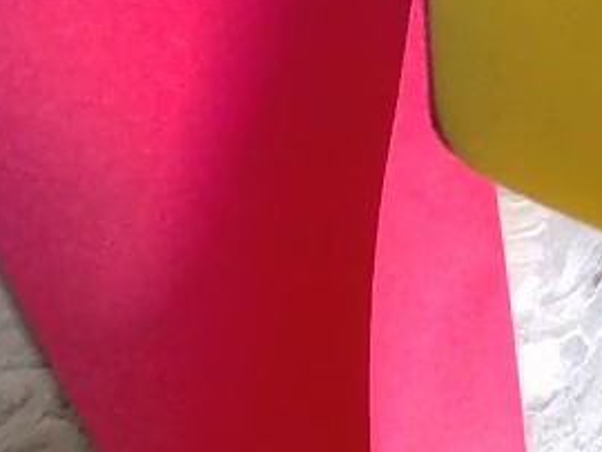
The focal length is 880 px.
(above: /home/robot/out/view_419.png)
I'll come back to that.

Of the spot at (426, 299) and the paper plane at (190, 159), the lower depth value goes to the paper plane at (190, 159).
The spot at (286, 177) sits 0.108 m from the camera.
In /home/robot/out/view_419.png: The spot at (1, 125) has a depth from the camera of 0.083 m.
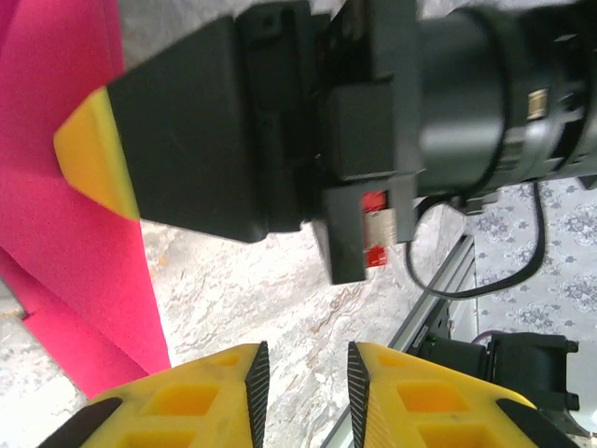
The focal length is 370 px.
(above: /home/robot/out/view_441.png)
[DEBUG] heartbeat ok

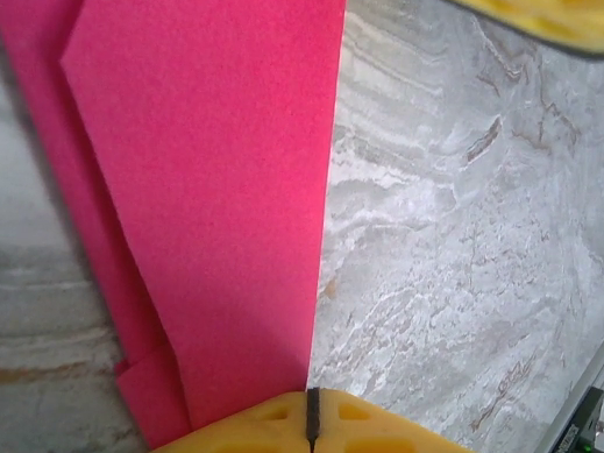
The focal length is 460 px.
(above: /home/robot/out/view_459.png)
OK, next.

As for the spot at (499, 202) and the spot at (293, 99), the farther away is the spot at (499, 202).
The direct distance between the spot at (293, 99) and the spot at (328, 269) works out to 0.036 m.
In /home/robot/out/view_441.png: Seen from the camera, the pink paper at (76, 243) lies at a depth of 0.123 m.
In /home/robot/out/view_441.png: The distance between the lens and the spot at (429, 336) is 0.414 m.
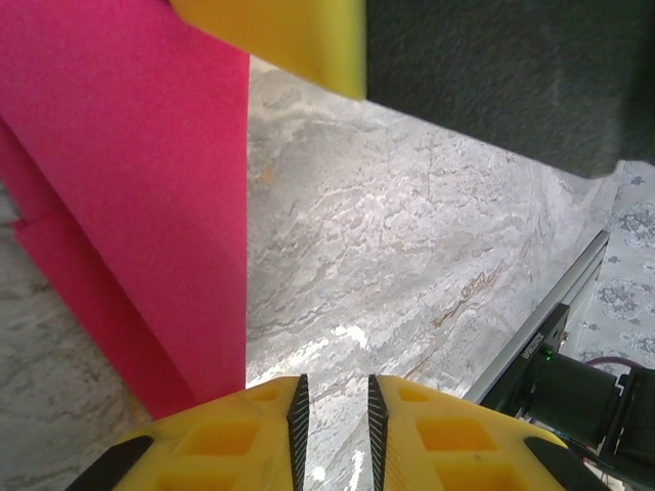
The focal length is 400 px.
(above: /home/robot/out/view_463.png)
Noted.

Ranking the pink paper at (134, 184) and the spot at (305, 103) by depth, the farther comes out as the spot at (305, 103).
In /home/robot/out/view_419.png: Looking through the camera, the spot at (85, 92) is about 0.089 m away.
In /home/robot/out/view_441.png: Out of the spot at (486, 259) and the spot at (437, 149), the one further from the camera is the spot at (486, 259).
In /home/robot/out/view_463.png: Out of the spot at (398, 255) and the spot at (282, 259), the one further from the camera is the spot at (398, 255).
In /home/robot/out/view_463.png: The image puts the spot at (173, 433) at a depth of 0.063 m.
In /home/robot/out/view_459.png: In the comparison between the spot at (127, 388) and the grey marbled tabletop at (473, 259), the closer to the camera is the spot at (127, 388).
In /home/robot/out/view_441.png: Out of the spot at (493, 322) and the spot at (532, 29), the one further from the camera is the spot at (493, 322).
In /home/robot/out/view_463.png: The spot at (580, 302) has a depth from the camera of 0.499 m.
